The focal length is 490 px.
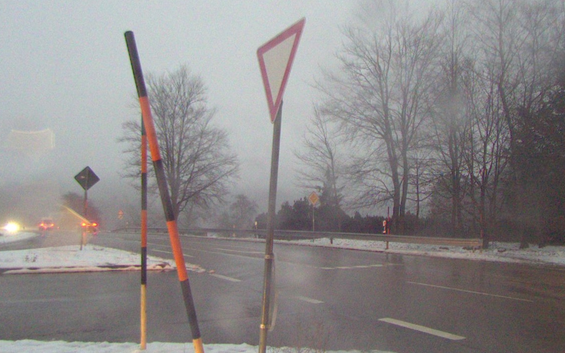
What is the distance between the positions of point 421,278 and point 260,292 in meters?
4.21

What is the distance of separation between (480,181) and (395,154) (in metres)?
8.62

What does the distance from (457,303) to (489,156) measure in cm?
1741

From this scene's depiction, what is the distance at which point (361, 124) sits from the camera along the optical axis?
33.8m

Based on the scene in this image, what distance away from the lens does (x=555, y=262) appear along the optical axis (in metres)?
16.2

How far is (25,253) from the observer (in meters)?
12.5

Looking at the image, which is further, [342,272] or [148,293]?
[342,272]

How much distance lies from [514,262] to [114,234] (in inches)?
2178

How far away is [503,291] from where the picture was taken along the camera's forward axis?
9.62 m

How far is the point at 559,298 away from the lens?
29.7 feet

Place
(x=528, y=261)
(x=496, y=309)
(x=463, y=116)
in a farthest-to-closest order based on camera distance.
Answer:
(x=463, y=116) > (x=528, y=261) > (x=496, y=309)

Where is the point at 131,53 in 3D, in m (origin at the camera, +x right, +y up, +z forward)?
(-0.79, 0.62, 2.63)

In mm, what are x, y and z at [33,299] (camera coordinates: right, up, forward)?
(-3925, -1857, 7619)

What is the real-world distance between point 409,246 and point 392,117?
35.5 feet

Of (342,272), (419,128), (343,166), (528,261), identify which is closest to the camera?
(342,272)

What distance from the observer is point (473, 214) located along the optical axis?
24.6 m

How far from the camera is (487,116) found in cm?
2196

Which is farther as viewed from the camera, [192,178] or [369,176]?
[192,178]

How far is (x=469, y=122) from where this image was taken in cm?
2419

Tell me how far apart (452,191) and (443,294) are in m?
20.8

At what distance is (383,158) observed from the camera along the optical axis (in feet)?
96.9

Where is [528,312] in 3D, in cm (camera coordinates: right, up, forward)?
(392, -207, 765)
